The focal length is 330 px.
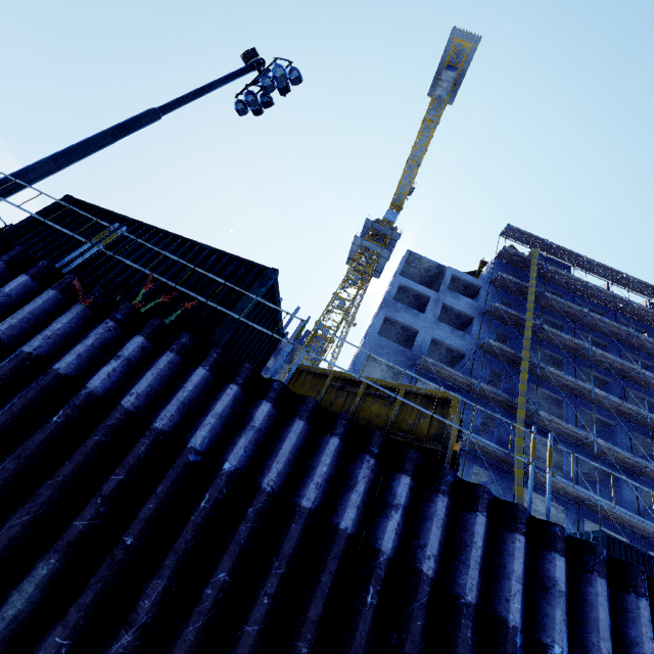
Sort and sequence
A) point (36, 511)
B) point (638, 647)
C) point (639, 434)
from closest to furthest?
1. point (36, 511)
2. point (638, 647)
3. point (639, 434)

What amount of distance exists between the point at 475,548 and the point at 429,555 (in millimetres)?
585

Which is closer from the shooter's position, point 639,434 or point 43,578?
point 43,578

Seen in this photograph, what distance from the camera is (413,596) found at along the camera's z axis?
3.47 meters

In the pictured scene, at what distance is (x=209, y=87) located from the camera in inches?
413

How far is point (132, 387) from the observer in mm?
4160

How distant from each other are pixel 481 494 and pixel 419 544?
3.42ft

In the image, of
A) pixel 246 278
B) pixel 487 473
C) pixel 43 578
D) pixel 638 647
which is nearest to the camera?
pixel 43 578

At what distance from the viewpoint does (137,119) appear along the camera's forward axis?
28.5 ft

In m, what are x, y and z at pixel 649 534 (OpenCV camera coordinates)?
(19.13, 12.34, 19.41)

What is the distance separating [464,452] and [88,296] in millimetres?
22078

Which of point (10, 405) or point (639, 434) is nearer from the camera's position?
point (10, 405)

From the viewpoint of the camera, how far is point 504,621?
11.5ft

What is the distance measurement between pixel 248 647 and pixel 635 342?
3736 cm

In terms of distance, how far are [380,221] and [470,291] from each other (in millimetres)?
24254

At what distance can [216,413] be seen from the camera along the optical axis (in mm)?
4129

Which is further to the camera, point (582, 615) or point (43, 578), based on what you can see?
point (582, 615)

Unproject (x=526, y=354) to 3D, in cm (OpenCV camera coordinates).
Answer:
(1421, 193, 2327)

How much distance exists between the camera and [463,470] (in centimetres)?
1855

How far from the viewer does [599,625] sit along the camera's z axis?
11.8ft

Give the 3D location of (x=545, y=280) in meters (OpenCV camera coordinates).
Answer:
(21.17, -4.51, 31.73)

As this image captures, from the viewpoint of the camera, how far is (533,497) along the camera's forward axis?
2184 cm

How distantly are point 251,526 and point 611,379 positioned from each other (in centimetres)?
3325
